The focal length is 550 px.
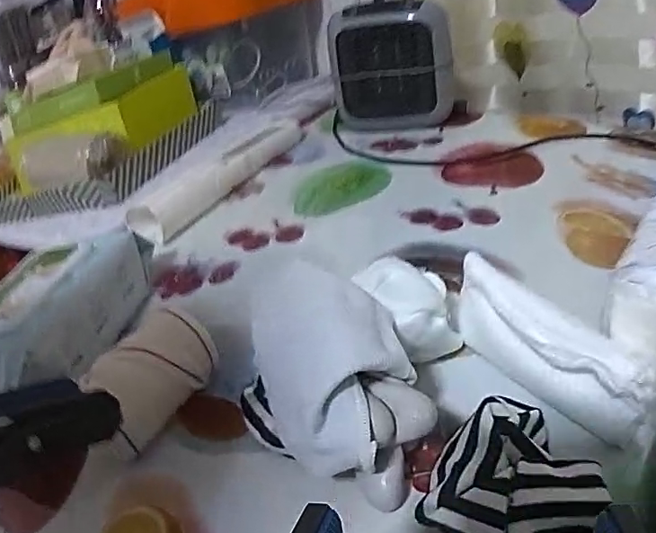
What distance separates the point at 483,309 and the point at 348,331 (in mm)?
75

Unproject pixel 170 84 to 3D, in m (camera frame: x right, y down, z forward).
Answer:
(-0.215, -0.243, 0.685)

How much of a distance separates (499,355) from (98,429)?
169mm

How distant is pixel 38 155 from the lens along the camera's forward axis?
597 mm

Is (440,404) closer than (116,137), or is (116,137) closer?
(440,404)

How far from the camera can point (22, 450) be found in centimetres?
15.3

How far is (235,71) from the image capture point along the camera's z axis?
0.76 m

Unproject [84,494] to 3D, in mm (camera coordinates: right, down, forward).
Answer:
(-130, 106, 247)

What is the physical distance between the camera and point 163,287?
0.39 meters

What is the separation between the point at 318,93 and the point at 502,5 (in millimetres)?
284

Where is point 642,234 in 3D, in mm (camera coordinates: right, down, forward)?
(135, -19, 215)

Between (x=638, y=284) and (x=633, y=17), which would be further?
(x=633, y=17)

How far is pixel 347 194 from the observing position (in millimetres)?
443

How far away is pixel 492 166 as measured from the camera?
1.435ft

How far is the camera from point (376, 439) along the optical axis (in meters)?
0.18

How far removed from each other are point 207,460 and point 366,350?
0.11 metres

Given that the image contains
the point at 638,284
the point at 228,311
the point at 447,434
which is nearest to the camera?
the point at 638,284

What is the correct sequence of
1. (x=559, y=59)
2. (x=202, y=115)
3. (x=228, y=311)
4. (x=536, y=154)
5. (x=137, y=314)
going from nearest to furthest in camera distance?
(x=228, y=311) → (x=137, y=314) → (x=536, y=154) → (x=559, y=59) → (x=202, y=115)

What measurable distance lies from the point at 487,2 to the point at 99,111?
0.47 metres

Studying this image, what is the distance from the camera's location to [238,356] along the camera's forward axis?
0.30m

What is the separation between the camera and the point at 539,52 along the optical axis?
0.57m

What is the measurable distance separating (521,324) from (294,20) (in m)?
0.71
